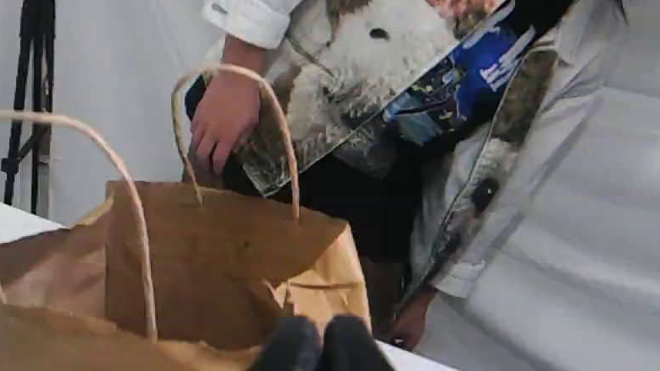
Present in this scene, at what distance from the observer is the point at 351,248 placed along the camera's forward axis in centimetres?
43.4

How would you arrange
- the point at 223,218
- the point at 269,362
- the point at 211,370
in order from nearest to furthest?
the point at 269,362
the point at 211,370
the point at 223,218

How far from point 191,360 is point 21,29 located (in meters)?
1.548

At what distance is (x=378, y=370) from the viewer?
0.317ft

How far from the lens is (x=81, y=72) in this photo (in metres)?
1.673

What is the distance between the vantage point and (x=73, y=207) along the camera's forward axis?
5.893ft

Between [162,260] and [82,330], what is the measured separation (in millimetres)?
206

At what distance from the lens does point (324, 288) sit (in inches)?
16.56

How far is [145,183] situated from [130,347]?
0.674 feet

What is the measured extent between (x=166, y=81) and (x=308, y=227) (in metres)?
1.197

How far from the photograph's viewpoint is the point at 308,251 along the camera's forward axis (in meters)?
0.454

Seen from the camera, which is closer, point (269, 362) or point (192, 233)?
point (269, 362)

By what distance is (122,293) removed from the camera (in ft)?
1.700

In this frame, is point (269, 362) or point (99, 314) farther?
point (99, 314)

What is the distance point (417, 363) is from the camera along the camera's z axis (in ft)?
2.548

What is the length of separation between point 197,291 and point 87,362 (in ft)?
0.651

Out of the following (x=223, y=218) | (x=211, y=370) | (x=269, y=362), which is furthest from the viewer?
(x=223, y=218)

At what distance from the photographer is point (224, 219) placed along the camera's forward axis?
49.4 centimetres

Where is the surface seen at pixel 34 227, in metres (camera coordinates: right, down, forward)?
(-0.407, 0.058, 1.062)

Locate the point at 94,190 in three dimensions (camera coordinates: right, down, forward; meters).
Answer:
(-0.535, 0.011, 1.750)

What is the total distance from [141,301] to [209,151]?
0.430 metres

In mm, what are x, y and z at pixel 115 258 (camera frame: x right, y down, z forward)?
(-143, 48, 511)
